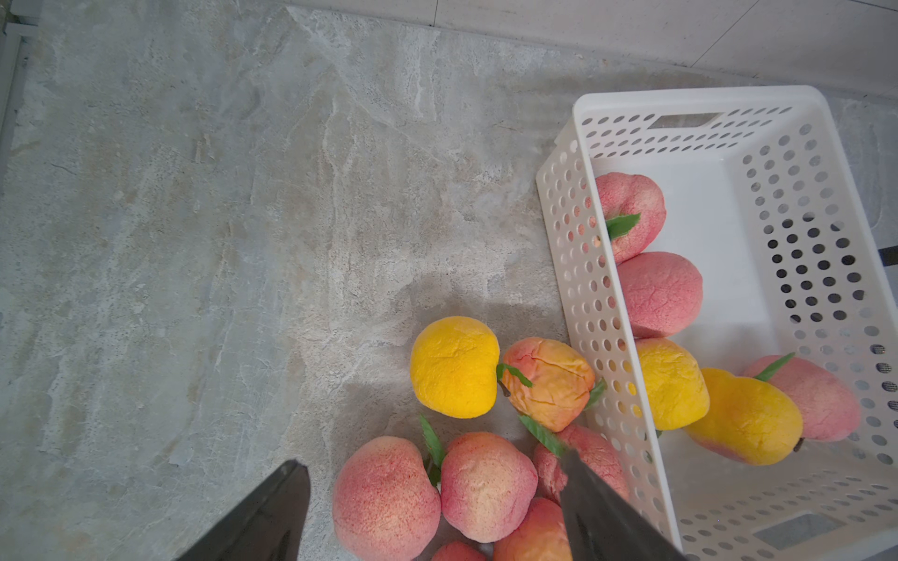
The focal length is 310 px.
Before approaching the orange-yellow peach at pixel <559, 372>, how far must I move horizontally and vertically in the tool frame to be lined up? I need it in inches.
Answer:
3.5 inches to the right / 2.6 inches down
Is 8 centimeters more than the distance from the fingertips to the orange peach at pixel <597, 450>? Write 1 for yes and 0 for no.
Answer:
0
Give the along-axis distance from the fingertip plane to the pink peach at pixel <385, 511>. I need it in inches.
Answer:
2.0 inches
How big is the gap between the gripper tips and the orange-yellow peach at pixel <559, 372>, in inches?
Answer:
6.4 inches
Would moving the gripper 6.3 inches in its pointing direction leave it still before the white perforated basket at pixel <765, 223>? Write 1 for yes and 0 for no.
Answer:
1
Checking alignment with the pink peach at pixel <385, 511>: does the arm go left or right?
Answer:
left
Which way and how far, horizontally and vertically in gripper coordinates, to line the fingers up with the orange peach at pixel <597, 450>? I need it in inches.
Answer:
4.5 inches to the right / 4.4 inches down
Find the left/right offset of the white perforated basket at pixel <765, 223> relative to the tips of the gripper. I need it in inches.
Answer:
13.2 inches to the right
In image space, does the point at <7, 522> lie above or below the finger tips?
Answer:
below
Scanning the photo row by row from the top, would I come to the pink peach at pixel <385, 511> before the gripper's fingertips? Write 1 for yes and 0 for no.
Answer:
0
